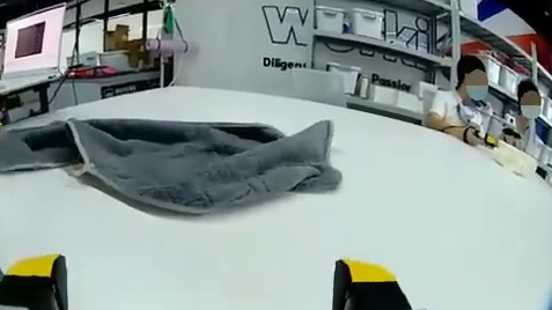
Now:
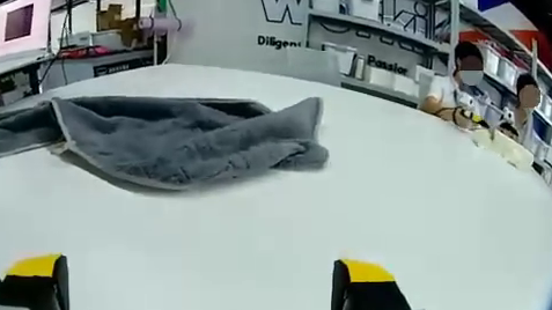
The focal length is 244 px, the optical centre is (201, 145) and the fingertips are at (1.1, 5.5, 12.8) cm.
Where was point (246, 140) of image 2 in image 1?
[263, 164]
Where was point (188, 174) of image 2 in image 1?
[211, 198]
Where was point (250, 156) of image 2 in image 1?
[268, 180]
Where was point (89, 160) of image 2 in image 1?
[109, 183]
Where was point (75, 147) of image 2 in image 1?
[94, 170]
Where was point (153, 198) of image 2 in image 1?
[173, 221]
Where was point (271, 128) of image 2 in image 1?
[286, 153]
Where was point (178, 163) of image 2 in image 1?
[202, 188]
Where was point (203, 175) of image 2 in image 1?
[225, 199]
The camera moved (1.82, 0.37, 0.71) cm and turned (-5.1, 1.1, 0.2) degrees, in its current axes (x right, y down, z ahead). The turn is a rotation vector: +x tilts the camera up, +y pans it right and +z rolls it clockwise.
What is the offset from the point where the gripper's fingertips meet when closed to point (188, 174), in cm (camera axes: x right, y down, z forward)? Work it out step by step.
In image 1: (211, 198)
Lens distortion: small
Without the rotation = (211, 198) rotated by (5.1, -1.1, -0.2) degrees = (206, 176)
Shift in x = 206 - 188 = 18 px
Pixels from centre = 206 - 201 = 5 px
Depth = (focal length × move right - pixels from centre × move ahead) / shift = (244 × 1.82 - 5 × 0.71) / 18 = (444.08 - 3.55) / 18 = 440.53 / 18 = 24.5 cm
Right of the camera = (x - centre x) × depth / focal length = (188 - 201) × 24.5 / 244 = -1.3 cm
Down from the camera = (y - centre y) × depth / focal length = (174 - 145) × 24.5 / 244 = 2.9 cm
From the fingertips = (right, down, depth) - fingertips = (-1.3, 2.9, 24.5) - (1.1, 5.5, 12.8) = (-2.4, -2.6, 11.7) cm
Would closing now pinch that exact spot? no
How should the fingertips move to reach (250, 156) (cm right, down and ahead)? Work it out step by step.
In image 1: (268, 180)
Lens distortion: too large to triangulate
Estimated depth ≈ 28.0 cm
Right of the camera = (x - centre x) × depth / focal length = (250 - 201) × 28.0 / 244 = 5.6 cm
Down from the camera = (y - centre y) × depth / focal length = (156 - 145) × 28.0 / 244 = 1.3 cm
From the fingertips = (right, down, depth) - fingertips = (5.6, 1.3, 28.0) - (1.1, 5.5, 12.8) = (4.5, -4.2, 15.2) cm
Would closing now pinch that exact spot? no
